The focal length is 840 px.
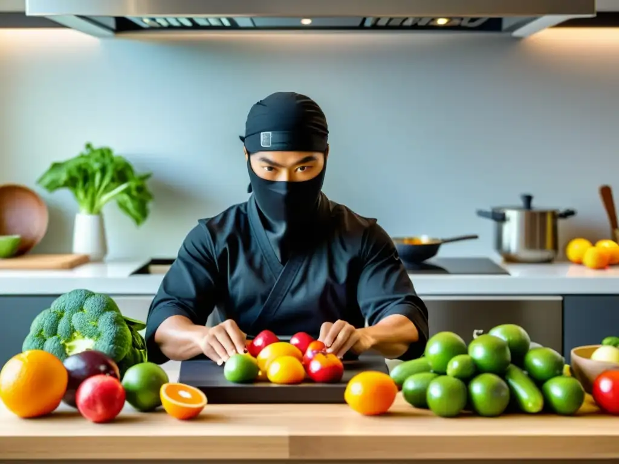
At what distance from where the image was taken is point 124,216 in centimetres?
356

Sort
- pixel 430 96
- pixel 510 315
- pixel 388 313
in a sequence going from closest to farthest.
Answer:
pixel 388 313 → pixel 510 315 → pixel 430 96

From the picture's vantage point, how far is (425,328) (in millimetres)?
2102

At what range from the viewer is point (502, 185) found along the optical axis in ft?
11.6

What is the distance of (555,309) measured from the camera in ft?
9.75

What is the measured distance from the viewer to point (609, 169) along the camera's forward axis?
11.6 ft

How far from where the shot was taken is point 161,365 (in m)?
2.50

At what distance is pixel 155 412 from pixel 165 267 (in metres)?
1.82

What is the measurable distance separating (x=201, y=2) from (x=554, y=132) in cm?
164

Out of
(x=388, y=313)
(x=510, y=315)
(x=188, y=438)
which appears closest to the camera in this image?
(x=188, y=438)

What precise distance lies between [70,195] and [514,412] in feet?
8.25

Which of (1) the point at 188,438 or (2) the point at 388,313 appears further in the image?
(2) the point at 388,313

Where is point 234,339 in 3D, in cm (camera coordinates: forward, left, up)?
(177, 16, -23)

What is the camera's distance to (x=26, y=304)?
9.74 feet

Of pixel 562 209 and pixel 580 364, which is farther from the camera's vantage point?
pixel 562 209

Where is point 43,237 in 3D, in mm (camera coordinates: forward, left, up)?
(3545, 1128, -24)

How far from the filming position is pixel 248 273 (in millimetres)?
2205

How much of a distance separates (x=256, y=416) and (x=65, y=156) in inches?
92.7

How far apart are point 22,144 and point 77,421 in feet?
7.71

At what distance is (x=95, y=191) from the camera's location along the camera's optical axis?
11.1 feet

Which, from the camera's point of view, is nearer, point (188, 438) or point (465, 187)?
point (188, 438)

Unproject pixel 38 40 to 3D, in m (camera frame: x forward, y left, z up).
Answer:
(3.48, 1.13, 0.80)

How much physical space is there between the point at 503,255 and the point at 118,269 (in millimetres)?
1501
